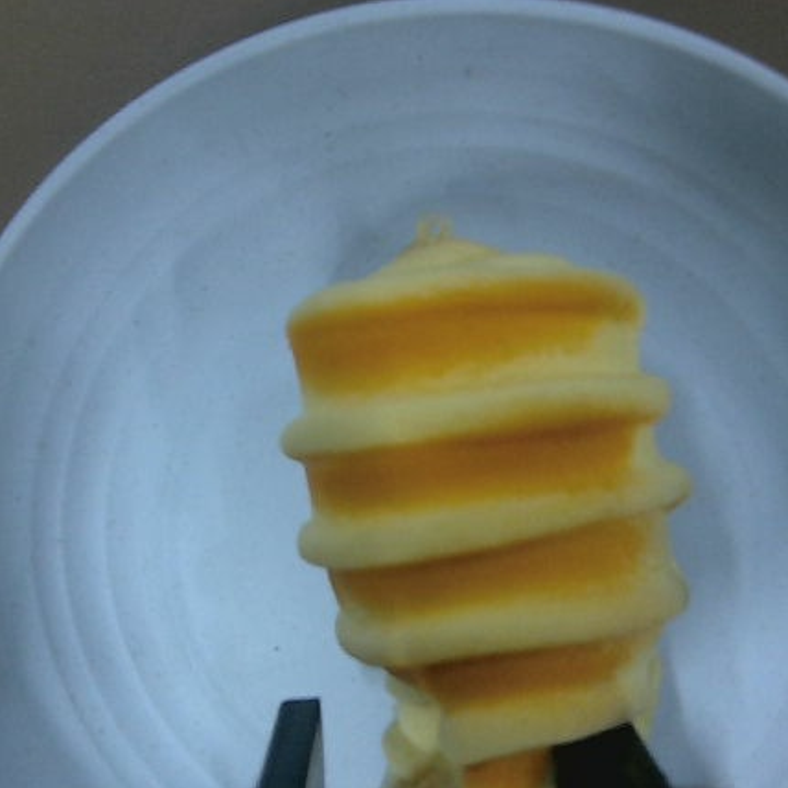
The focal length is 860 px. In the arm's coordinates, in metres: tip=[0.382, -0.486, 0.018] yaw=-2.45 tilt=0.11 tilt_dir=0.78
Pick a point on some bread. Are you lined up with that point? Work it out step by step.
Bread: at (483, 475)
Going straight down, the gripper lands at: (447, 746)
Gap right in the image ~ 0.008 m
Gap up in the image ~ 0.056 m
Image right, in the arm's axes = (cos(yaw), sin(yaw)) = (cos(-2.45), sin(-2.45)) = (-0.770, -0.638)
Image up, in the arm's axes = (-sin(yaw), cos(yaw)) = (0.638, -0.770)
Move = gap right * image right + gap up * image up = 0.008 * (-0.770, -0.638) + 0.056 * (0.638, -0.770) = (0.030, -0.048) m
Target = tip + move = (0.382, -0.486) + (0.030, -0.048) = (0.412, -0.534) m
Distance to move = sqrt(0.030**2 + (-0.048)**2) = 0.057 m
Lined up (within 0.02 m)? 0.057 >= 0.02, so no
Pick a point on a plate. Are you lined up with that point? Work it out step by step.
Plate: at (105, 475)
Going straight down, the gripper lands at: (447, 746)
Gap right in the image ~ -0.069 m
Gap up in the image ~ 0.050 m
Image right, in the arm's axes = (cos(yaw), sin(yaw)) = (cos(-2.45), sin(-2.45)) = (-0.770, -0.638)
Image up, in the arm's axes = (-sin(yaw), cos(yaw)) = (0.638, -0.770)
Move = gap right * image right + gap up * image up = -0.069 * (-0.770, -0.638) + 0.050 * (0.638, -0.770) = (0.085, 0.006) m
Target = tip + move = (0.382, -0.486) + (0.085, 0.006) = (0.467, -0.480) m
Distance to move = sqrt(0.085**2 + 0.006**2) = 0.085 m
Lined up (within 0.02 m)? 0.085 >= 0.02, so no
